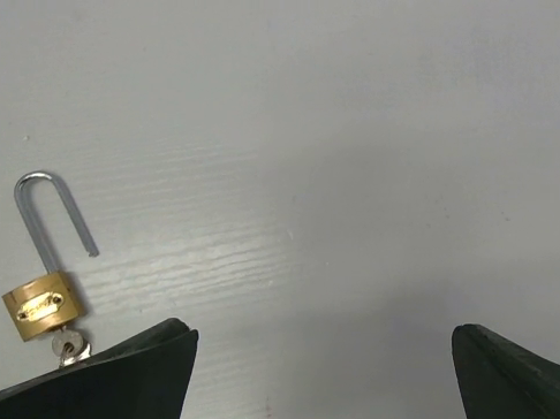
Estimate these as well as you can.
Measured left/right from the fingertips, the brass padlock at x=42, y=305 sits 142 millimeters left.
In the gripper's forward direction, the gap from the tips to the brass padlock at x=42, y=305 measures 50 millimeters.
